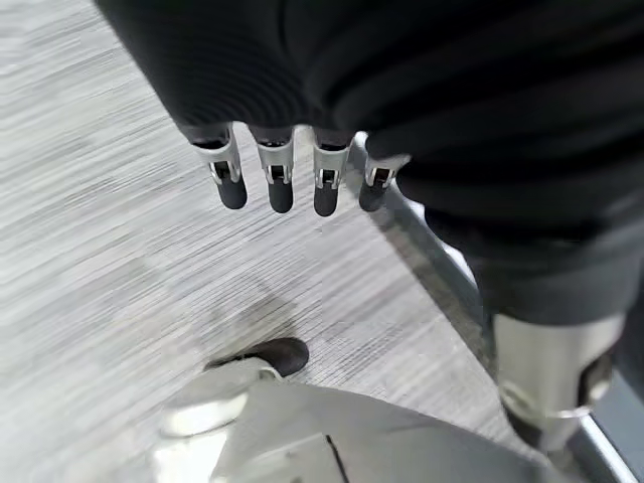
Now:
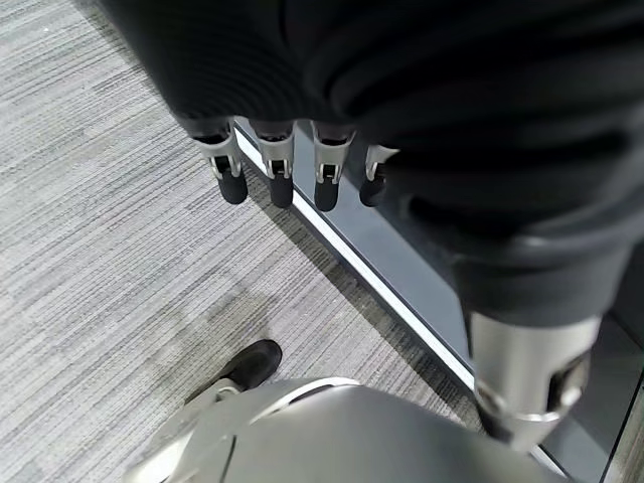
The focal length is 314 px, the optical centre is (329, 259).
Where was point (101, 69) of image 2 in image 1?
hidden
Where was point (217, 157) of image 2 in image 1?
on the gripper
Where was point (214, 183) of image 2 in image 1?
[353, 202]
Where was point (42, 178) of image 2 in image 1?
[211, 181]
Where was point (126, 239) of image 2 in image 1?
[272, 245]
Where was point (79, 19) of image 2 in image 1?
hidden
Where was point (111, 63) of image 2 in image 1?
hidden
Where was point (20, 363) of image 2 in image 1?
[173, 343]
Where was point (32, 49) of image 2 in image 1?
hidden
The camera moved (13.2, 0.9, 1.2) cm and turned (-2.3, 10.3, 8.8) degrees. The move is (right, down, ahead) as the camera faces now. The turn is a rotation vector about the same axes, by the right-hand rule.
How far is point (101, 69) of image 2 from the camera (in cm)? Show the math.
Same point in image 1: hidden, so can't triangulate
Estimated depth ~ 59.9 cm
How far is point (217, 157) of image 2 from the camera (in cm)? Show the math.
Same point in image 1: it moves with the camera, so can't triangulate
Estimated depth ~ 14.5 cm
